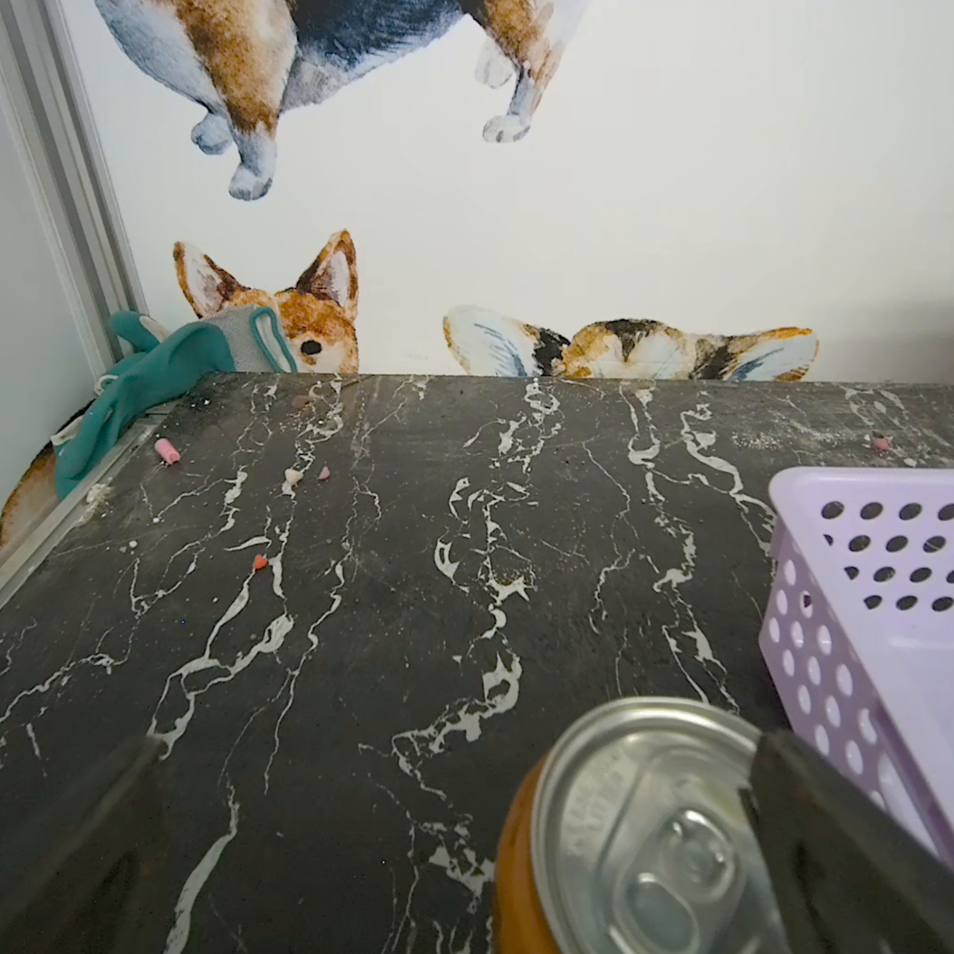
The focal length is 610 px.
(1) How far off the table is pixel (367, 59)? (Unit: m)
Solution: 0.203 m
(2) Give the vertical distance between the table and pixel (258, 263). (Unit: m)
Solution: 0.075 m
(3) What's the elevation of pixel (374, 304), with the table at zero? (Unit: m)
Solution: 0.044 m
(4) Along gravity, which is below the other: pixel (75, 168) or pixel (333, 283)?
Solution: Pixel (333, 283)
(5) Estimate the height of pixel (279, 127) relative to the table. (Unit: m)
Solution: 0.165 m
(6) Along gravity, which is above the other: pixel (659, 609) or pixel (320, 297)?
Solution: Pixel (320, 297)
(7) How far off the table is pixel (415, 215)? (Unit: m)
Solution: 0.108 m
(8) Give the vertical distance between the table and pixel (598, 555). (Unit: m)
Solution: 0.000 m
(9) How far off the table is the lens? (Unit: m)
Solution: 0.222 m
